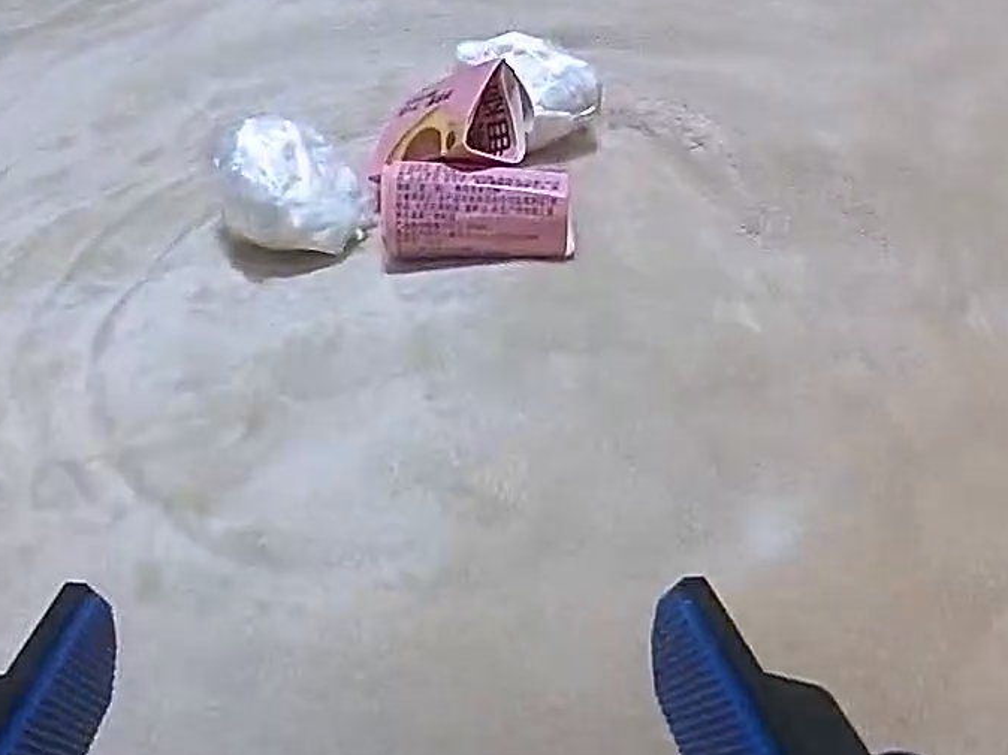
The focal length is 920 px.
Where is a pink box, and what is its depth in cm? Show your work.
Location: (432, 208)
Opposite edges: (380, 212), (568, 207)
Size in the image = sqrt((568 - 380)^2 + (212 - 207)^2) = 188 px
True size ≈ 6.2 cm
Distance from the camera = focal length * true size / size in the image = 920 * 6.2 / 188 = 30.3 cm
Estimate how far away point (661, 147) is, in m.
0.33
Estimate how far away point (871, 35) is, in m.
0.38
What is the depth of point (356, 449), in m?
0.24
